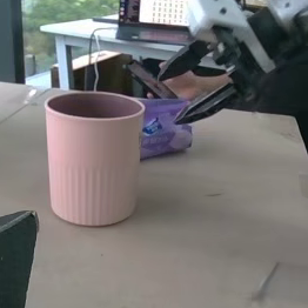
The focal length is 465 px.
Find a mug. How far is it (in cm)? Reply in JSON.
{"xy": [93, 156], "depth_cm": 36.3}
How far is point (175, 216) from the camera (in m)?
0.417
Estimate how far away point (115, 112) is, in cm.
41.5
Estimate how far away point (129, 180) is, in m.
0.391
